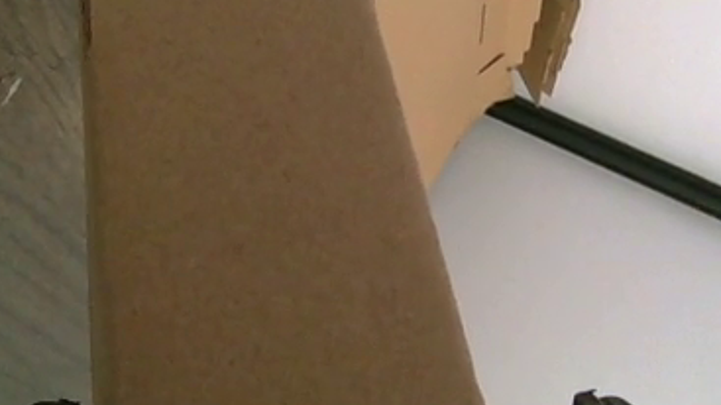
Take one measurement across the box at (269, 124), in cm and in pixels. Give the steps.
Physical size ≈ 3.0 cm
Opposite edges: (87, 132), (401, 119)
Apparent size = √((401 − 87)² + (132 − 119)²) = 314 px
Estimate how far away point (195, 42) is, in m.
0.08
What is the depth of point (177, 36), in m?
0.08
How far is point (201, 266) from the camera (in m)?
0.07
